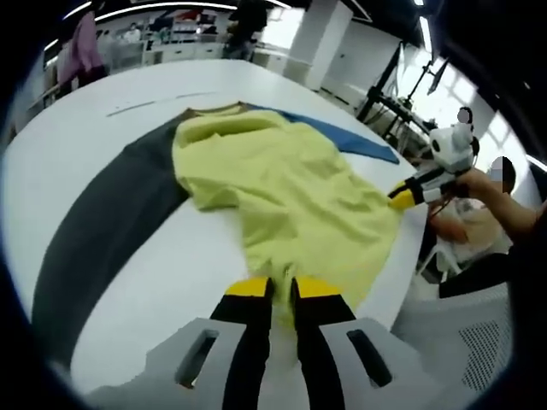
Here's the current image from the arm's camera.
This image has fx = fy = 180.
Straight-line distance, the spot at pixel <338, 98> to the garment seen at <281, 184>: 488 cm.
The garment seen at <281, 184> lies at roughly 22 cm from the camera.
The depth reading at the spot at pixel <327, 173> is 27 cm.
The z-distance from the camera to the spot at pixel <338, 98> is 402 cm.
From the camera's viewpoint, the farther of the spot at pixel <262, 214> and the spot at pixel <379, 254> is the spot at pixel <379, 254>.
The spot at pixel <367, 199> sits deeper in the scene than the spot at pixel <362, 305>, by 11 cm.
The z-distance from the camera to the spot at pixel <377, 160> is 40 cm.
